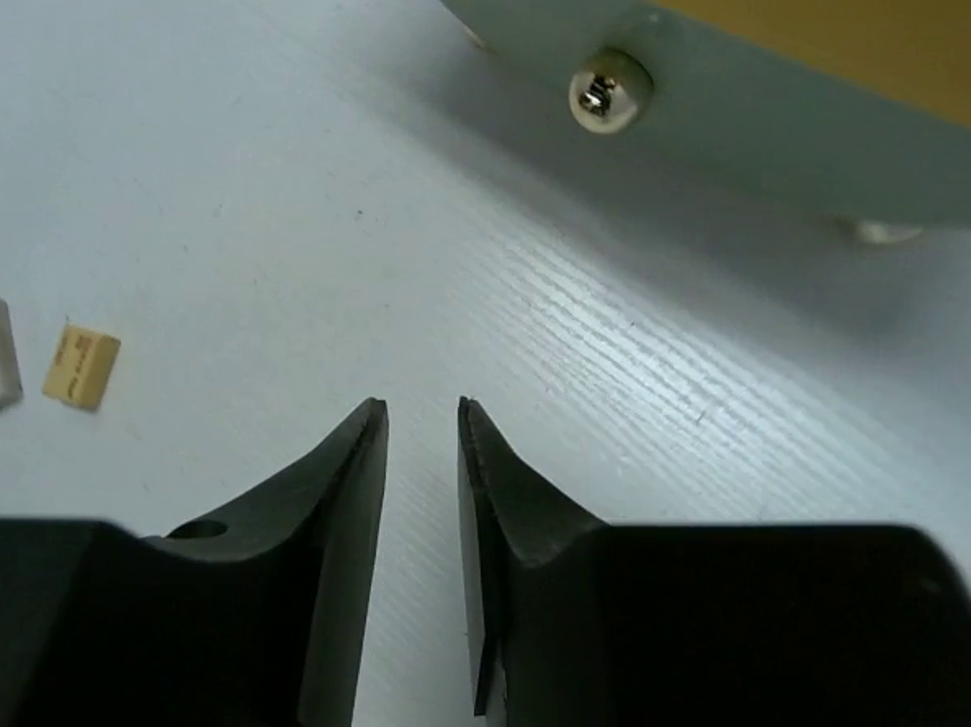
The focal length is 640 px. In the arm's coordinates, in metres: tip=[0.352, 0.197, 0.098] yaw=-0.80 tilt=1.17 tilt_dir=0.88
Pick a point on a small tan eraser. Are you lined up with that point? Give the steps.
Small tan eraser: at (82, 363)
Spot straight below the gripper: (489, 451)
Error right in the picture ≈ -0.175 m
Error up in the picture ≈ 0.041 m
Picture right, in the arm's axes = (cos(yaw), sin(yaw)) = (cos(-0.80), sin(-0.80)) = (0.697, -0.717)
Picture up, in the arm's axes = (-sin(yaw), cos(yaw)) = (0.717, 0.697)
Move = error right × picture right + error up × picture up = -0.175 × (0.697, -0.717) + 0.041 × (0.717, 0.697) = (-0.093, 0.154) m
Target = tip + move = (0.352, 0.197) + (-0.093, 0.154) = (0.259, 0.351) m
Distance to move = √((-0.093)² + 0.154²) = 0.180 m
Lined up (within 0.02 m)? 0.180 ≥ 0.02, so no
